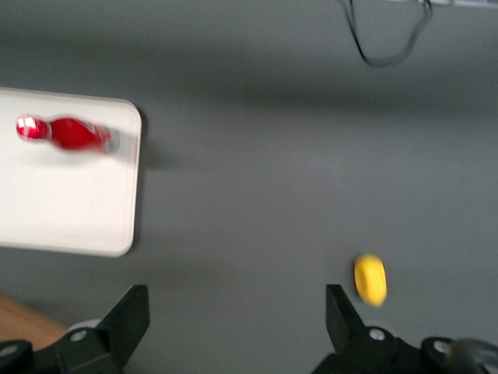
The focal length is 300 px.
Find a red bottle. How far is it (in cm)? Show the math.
Location: (71, 134)
Opposite edges: (66, 149), (69, 118)
Size in the image = sqrt((69 - 66)**2 + (149 - 118)**2) = 31 px
Actual size ~ 4.2 cm
Depth = focal length * actual size / size in the image = 300 * 4.2 / 31 = 40.6 cm
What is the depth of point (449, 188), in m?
0.547
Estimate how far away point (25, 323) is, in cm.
48.2
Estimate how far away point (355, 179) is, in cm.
54.0
